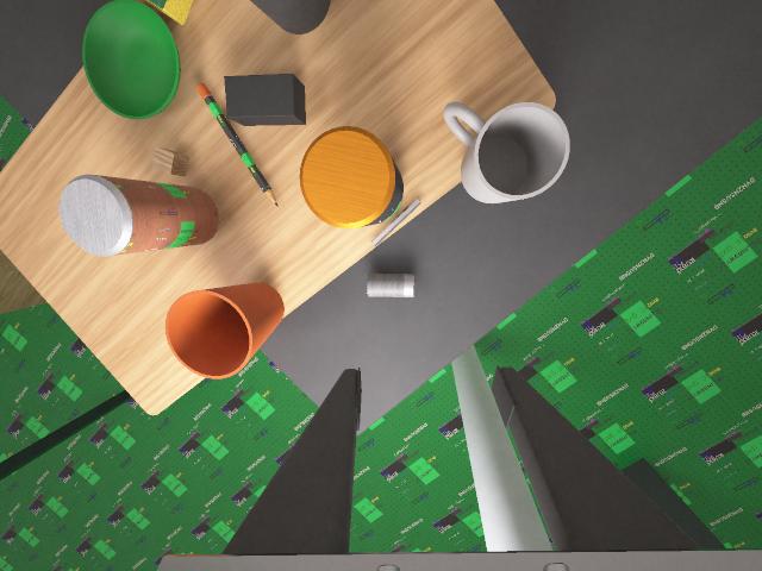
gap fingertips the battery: 0.21 m
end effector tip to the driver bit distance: 0.24 m
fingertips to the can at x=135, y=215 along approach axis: 0.16 m
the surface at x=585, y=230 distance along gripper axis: 0.22 m
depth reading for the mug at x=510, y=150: 0.31 m
